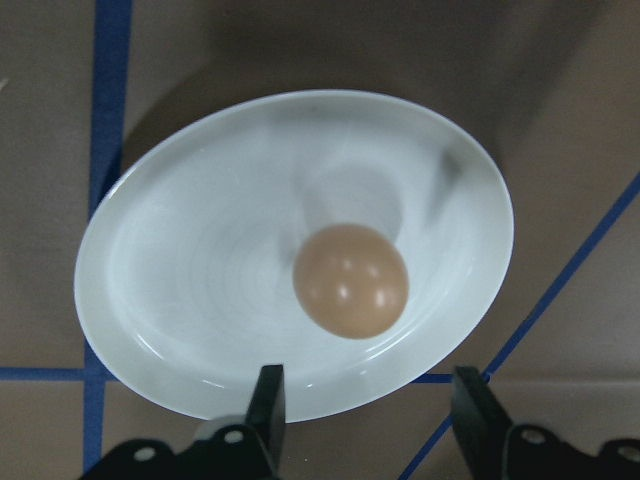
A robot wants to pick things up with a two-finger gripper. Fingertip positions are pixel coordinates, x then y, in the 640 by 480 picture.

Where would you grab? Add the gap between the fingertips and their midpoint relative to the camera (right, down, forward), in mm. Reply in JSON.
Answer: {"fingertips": [[265, 281], [418, 228]], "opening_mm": 68, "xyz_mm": [7, 6, 193]}

